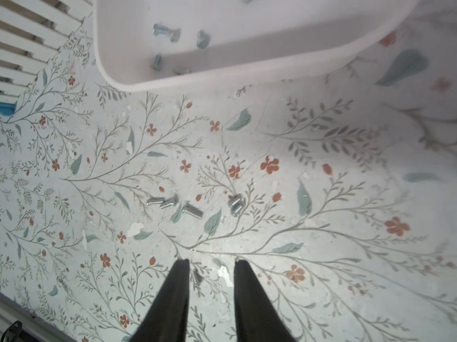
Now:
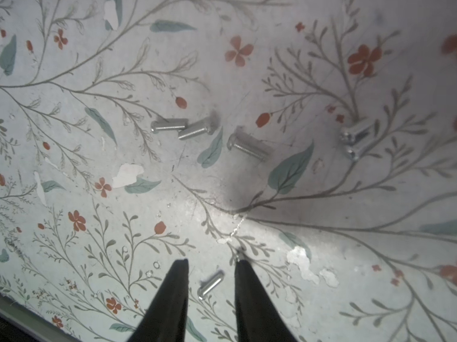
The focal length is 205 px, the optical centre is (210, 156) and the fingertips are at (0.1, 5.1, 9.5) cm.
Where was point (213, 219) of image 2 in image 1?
[180, 252]
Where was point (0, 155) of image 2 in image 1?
[63, 220]
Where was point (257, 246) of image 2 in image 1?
[203, 267]
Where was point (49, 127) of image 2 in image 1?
[94, 203]
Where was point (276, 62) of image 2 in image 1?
[201, 171]
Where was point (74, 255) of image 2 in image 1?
[102, 285]
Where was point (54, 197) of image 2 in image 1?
[93, 245]
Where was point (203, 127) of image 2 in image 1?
[171, 202]
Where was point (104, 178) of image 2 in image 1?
[122, 232]
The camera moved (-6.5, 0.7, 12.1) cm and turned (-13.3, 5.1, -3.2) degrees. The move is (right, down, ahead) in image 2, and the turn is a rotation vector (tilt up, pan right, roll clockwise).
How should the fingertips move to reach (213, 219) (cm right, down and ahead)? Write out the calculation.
Match in image 1: (180, 252)
Lens distortion: small
Without the rotation = (180, 252) rotated by (13.3, -5.1, 3.2) degrees = (160, 198)
Shift in x = 160 - 213 = -53 px
Pixels from centre = 160 - 210 = -50 px
Depth = (focal length · move right - pixels from centre · move ahead) / shift = (205 · (-6.5) - (-50) · 12.1) / (-53) = (-1332.5 - (-605)) / (-53) = -727.5 / (-53) = 13.7 cm
Right of the camera ≈ 0.2 cm
Down from the camera ≈ 3.9 cm
From the fingertips = (right, down, depth) - fingertips = (0.2, 3.9, 13.7) - (0.1, 5.1, 9.5) = (0.1, -1.2, 4.2) cm
Between the fingers? no
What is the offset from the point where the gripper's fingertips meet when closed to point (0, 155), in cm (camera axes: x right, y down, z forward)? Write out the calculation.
Match in image 1: (63, 220)
Lens distortion: small
Without the rotation = (63, 220) rotated by (13.3, -5.1, 3.2) degrees = (38, 164)
Shift in x = 38 - 0 = 38 px
Pixels from centre = 38 - 210 = -172 px
Depth = (focal length · move right - pixels from centre · move ahead) / shift = (205 · (-6.5) - (-172) · 12.1) / 38 = (-1332.5 - (-2081.2)) / 38 = 748.7 / 38 = 19.7 cm
Right of the camera = (x - centre x) · depth / focal length = (0 - 210) · 19.7 / 205 = -20.2 cm
Down from the camera = (y - centre y) · depth / focal length = (155 - 156) · 19.7 / 205 = -0.1 cm
From the fingertips = (right, down, depth) - fingertips = (-20.2, -0.1, 19.7) - (0.1, 5.1, 9.5) = (-20.3, -5.2, 10.2) cm
Between the fingers? no
